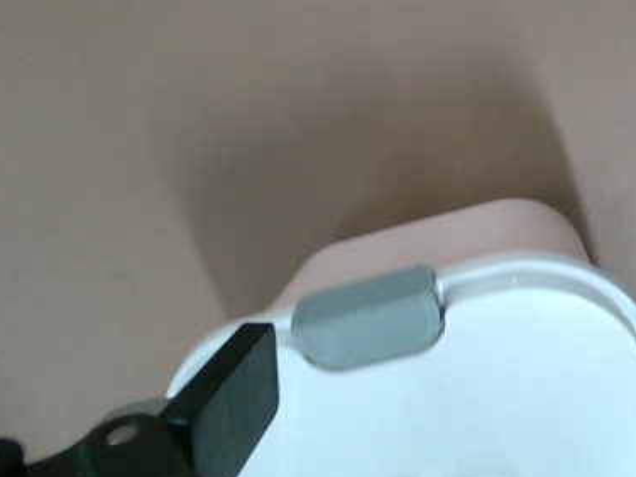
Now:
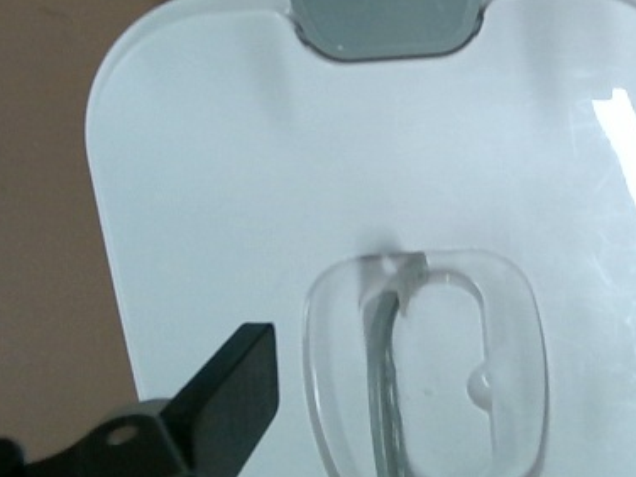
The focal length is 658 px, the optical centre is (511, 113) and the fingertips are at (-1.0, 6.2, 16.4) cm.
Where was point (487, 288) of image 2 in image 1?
out of view
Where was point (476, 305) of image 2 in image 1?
out of view
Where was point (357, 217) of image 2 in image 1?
[384, 473]
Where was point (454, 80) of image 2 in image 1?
[434, 367]
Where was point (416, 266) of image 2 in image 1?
out of view
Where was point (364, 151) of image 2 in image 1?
[377, 428]
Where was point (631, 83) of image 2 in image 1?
[578, 345]
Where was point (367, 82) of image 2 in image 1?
[367, 382]
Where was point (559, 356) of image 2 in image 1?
out of view
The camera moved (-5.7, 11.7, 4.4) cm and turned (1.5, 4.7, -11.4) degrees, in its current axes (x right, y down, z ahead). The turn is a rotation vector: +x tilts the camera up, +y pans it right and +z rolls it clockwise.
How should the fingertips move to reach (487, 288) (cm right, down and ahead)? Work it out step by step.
Same point in image 1: out of view, so can't triangulate
Depth ≈ 25.5 cm
Right of the camera = (x - centre x) · depth / focal length = (487 - 511) · 25.5 / 658 = -0.9 cm
Down from the camera = (y - centre y) · depth / focal length = (288 - 113) · 25.5 / 658 = 6.8 cm
Offset = (right, down, depth) - fingertips = (-0.9, 6.8, 25.5) - (-1.0, 6.2, 16.4) = (0.1, 0.6, 9.1) cm
Between the fingers? no
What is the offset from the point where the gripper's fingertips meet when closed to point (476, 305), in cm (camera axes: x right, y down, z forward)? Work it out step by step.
Same point in image 1: out of view, so can't triangulate
Depth ≈ 25.7 cm
Right of the camera = (x - centre x) · depth / focal length = (476 - 511) · 25.7 / 658 = -1.4 cm
Down from the camera = (y - centre y) · depth / focal length = (305 - 113) · 25.7 / 658 = 7.5 cm
Offset = (right, down, depth) - fingertips = (-1.4, 7.5, 25.7) - (-1.0, 6.2, 16.4) = (-0.4, 1.3, 9.3) cm
Between the fingers? no
